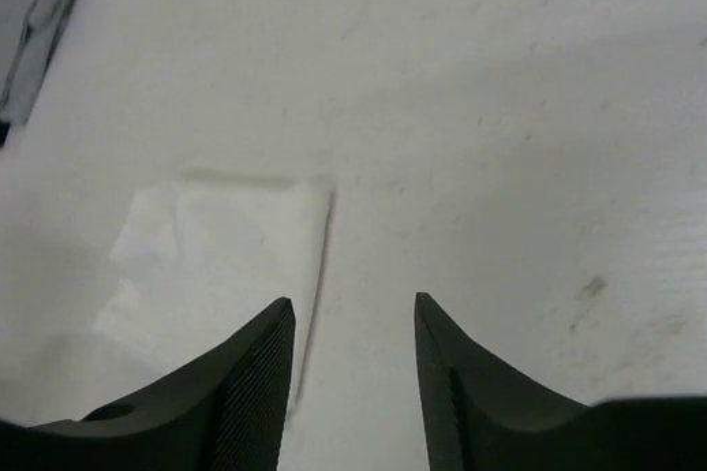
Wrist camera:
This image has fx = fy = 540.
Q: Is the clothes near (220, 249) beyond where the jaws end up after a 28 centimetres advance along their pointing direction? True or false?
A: False.
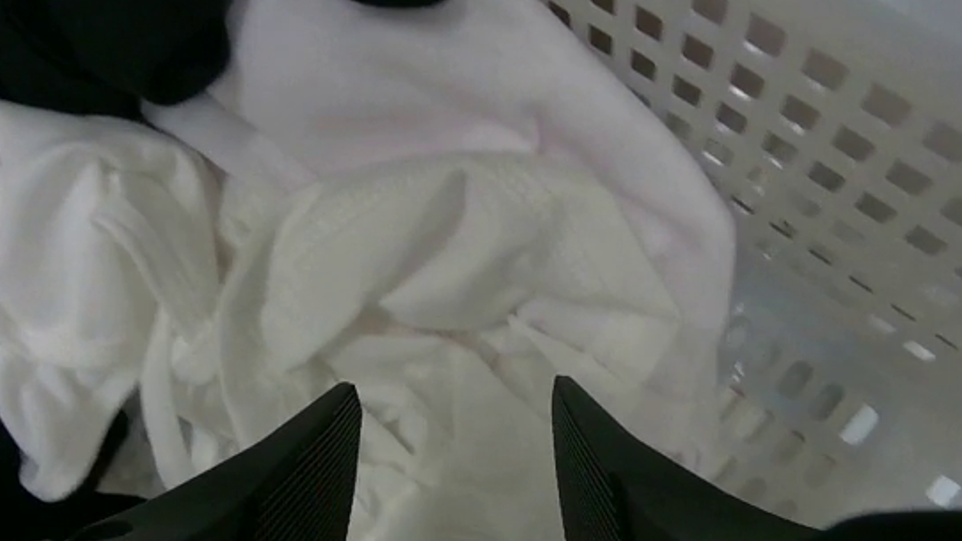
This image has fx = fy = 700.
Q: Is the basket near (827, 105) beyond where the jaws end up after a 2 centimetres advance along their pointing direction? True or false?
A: True.
